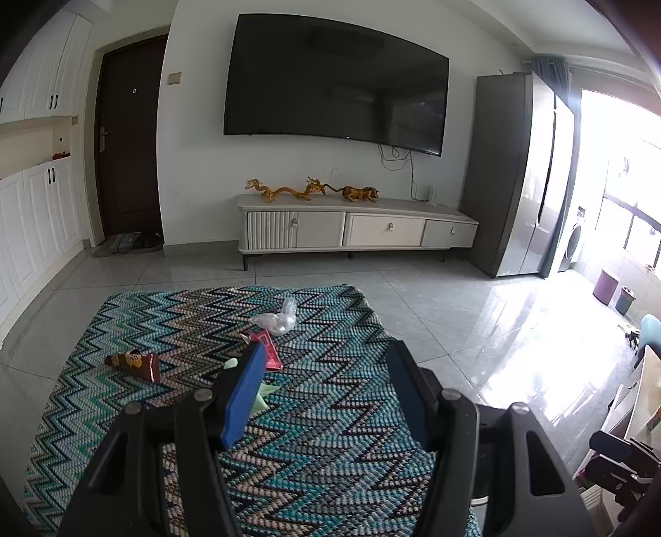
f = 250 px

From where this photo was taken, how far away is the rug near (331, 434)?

0.256 m.

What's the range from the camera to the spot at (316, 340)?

0.395 m.

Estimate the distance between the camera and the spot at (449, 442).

0.055 m.

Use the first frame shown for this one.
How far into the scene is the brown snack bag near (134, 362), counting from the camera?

0.262 m.

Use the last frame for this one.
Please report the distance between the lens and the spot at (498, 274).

1.717 m.

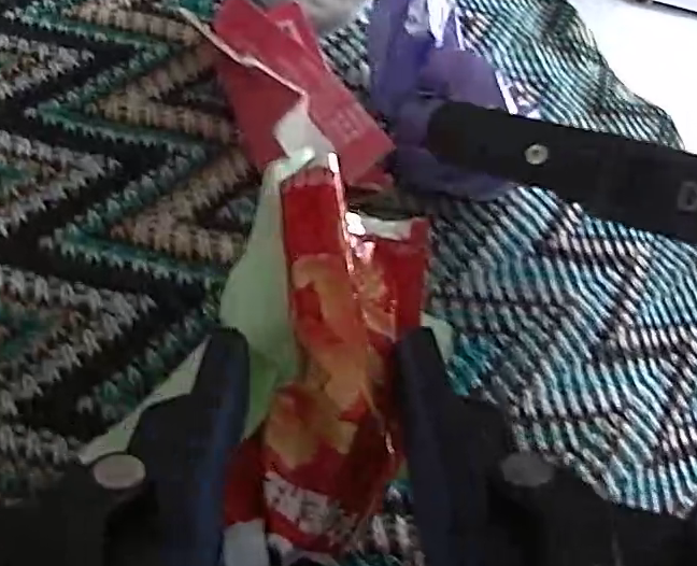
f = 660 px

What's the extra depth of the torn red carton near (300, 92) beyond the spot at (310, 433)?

0.060 m.

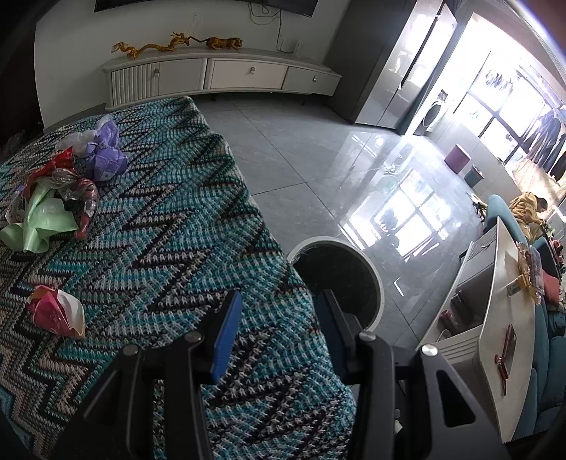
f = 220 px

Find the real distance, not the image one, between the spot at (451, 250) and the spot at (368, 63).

1.568 m.

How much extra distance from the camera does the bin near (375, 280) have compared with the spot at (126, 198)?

0.299 m.

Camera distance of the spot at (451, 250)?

1.127 m.

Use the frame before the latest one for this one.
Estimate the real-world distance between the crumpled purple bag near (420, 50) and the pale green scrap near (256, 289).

0.114 m.

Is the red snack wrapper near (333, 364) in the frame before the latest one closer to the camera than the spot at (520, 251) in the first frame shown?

Yes.

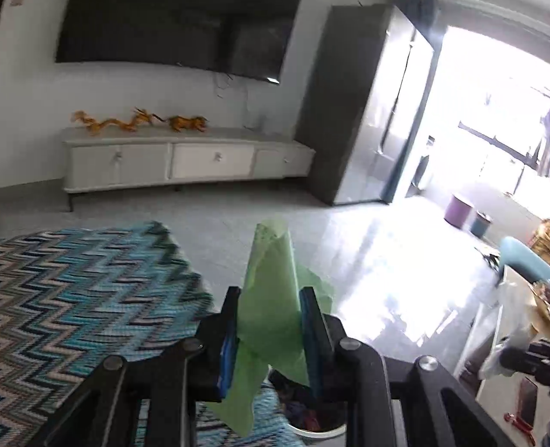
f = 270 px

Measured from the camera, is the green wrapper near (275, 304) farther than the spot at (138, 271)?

No.

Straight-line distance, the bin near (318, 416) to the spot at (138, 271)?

0.565 m.

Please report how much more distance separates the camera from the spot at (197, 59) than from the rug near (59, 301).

1.108 m.

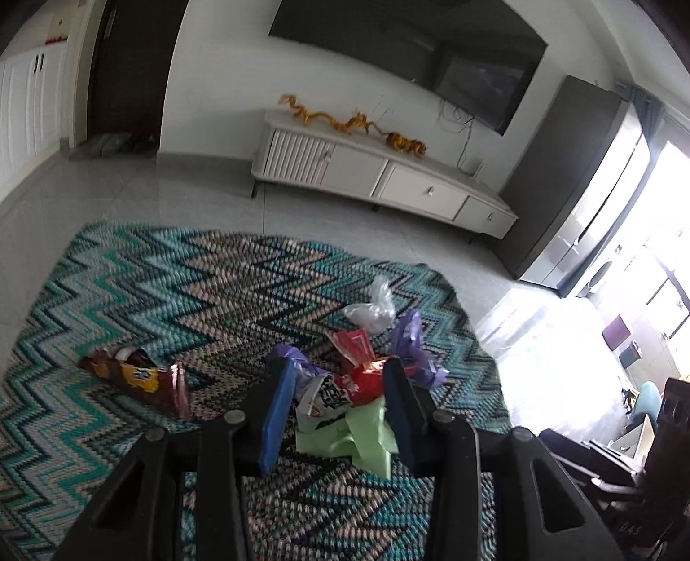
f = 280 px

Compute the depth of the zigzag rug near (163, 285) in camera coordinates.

0.244 m.

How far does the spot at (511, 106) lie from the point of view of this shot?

1.315 m.

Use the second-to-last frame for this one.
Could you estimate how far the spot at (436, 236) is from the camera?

2.260 m.

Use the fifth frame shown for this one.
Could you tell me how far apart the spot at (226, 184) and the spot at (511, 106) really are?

1.850 m.

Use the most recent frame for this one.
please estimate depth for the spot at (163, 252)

0.272 m.

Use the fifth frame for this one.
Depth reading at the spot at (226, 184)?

1.281 m.

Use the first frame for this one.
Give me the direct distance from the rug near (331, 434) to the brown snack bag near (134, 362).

0.278 m.

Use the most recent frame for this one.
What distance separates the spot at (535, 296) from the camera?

1.781 m.

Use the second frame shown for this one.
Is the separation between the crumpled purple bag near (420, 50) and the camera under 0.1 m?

No.

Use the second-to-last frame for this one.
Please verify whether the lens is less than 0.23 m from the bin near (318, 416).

No.

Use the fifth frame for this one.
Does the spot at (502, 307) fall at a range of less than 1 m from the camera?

No.

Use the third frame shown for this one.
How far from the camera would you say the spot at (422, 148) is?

2.186 m.

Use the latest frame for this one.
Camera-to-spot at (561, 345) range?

1.477 m.

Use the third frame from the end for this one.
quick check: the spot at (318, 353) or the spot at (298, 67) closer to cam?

The spot at (318, 353).

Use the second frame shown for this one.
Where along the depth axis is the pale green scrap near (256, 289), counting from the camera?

0.122 m.

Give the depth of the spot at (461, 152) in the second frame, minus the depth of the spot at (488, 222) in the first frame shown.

-1.530 m.

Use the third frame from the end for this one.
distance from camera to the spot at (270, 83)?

1.284 m.

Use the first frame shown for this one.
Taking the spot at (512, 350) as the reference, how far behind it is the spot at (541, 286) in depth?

0.703 m.

